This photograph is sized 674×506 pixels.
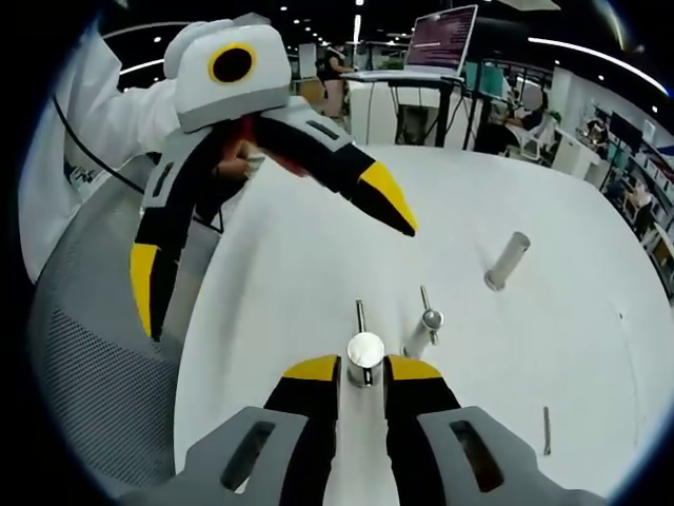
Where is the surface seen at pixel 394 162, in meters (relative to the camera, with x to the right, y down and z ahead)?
(0.080, -0.176, 0.381)

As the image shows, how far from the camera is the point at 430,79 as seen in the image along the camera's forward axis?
35.5 cm

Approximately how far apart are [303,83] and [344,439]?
5.301 meters

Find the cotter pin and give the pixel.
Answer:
(547, 430)

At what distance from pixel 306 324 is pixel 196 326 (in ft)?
0.388

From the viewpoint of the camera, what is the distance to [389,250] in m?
0.237

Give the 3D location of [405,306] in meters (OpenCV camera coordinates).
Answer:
(0.049, 0.043, 0.192)

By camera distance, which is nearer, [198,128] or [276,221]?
[198,128]

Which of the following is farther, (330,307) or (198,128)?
(330,307)

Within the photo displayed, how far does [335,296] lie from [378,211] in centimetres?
9.9

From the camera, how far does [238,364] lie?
0.157 meters

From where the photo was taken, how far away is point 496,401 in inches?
4.90

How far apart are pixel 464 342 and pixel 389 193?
0.139m

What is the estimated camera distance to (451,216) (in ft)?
0.899

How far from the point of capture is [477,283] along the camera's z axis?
0.203 meters

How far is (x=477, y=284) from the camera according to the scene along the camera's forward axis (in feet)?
0.665

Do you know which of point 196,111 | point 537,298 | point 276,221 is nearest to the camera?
point 196,111

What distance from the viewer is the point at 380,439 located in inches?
4.66
